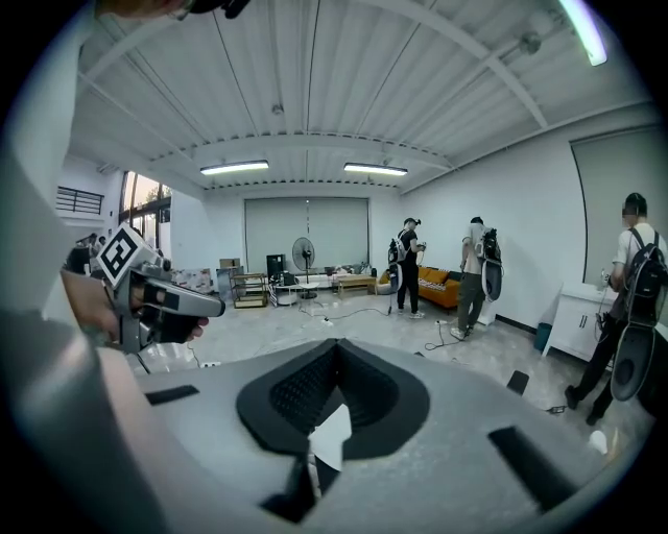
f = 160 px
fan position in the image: column 305, row 253
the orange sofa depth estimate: 229 cm
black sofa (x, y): no black sofa in this image
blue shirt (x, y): no blue shirt in this image
